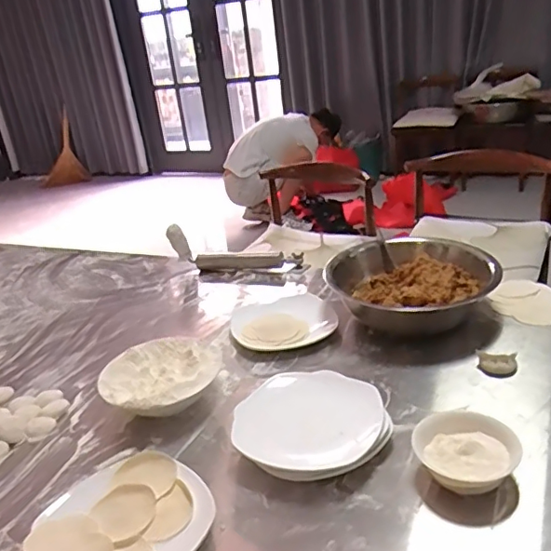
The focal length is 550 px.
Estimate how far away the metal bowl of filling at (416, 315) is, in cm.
96.0
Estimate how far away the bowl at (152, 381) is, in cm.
80.9
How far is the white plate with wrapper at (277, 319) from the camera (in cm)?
96.7
